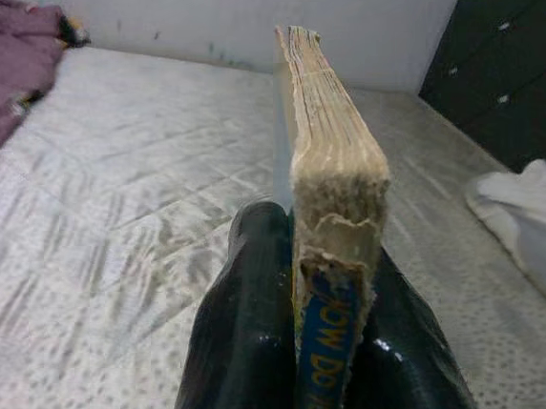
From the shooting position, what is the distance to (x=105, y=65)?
3.784 feet

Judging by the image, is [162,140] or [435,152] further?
[435,152]

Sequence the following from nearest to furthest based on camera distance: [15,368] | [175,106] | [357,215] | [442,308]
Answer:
[357,215], [15,368], [442,308], [175,106]

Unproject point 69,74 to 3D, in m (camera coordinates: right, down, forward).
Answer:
(-0.556, -0.354, 1.049)

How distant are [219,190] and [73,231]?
27.0 cm

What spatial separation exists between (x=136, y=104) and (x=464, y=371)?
91.0 centimetres

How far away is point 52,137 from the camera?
0.79 m

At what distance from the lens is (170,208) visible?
2.253 ft

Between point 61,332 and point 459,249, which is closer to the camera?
point 61,332

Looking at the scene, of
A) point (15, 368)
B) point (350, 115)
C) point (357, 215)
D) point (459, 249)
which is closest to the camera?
point (357, 215)

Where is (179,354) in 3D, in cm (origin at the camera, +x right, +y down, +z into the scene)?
(-11.2, 18.1, 46.9)

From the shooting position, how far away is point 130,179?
28.73 inches

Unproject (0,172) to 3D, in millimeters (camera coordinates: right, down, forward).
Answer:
(-472, -57, 670)

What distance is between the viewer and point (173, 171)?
0.78m

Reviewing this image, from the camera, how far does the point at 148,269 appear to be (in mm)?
563

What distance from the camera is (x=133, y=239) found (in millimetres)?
605

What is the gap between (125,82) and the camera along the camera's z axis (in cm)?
108.7

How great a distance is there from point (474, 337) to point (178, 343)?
1.441ft

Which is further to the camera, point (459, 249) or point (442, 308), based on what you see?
point (459, 249)

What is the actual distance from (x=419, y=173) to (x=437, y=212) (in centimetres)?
16.6

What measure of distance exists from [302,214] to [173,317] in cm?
49.1

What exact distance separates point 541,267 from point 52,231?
2.752ft

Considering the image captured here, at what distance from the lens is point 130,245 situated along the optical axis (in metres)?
0.59
